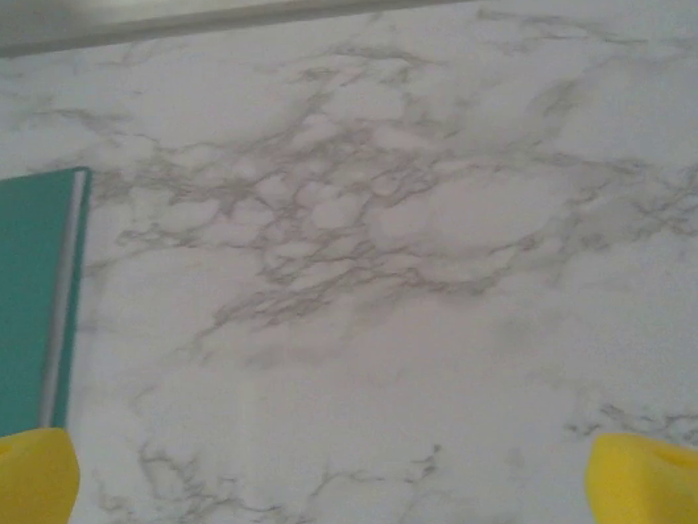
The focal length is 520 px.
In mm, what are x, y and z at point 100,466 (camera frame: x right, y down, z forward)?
(-122, 101, 250)

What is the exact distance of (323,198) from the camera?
0.330 metres

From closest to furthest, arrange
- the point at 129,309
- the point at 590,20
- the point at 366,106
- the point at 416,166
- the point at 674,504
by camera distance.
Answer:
the point at 674,504 < the point at 129,309 < the point at 416,166 < the point at 366,106 < the point at 590,20

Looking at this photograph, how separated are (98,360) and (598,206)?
0.304m

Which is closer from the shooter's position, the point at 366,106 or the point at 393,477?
the point at 393,477

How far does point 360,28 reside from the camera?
0.416 meters

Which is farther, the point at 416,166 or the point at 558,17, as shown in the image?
the point at 558,17

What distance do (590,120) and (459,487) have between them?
0.837 feet

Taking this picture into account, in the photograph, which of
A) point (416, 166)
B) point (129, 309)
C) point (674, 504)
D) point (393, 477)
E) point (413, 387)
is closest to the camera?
point (674, 504)

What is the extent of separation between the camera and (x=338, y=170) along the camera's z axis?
0.341m

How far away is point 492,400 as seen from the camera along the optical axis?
0.857 feet

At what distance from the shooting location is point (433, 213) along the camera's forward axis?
321 millimetres

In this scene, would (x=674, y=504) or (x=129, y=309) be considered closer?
(x=674, y=504)

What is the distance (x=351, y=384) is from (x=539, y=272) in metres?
0.124

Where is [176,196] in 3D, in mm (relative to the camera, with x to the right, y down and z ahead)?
(-114, -43, 336)

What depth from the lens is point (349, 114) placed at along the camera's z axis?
36.7cm

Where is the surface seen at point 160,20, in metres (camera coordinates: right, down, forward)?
(-0.160, -0.205, 0.430)

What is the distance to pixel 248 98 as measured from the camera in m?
0.380

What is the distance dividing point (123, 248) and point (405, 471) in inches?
8.28

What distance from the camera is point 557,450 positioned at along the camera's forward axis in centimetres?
24.8

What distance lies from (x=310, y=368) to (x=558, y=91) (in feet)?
0.860

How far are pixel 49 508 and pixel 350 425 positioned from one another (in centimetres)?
18.4

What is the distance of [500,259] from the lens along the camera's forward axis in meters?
0.302
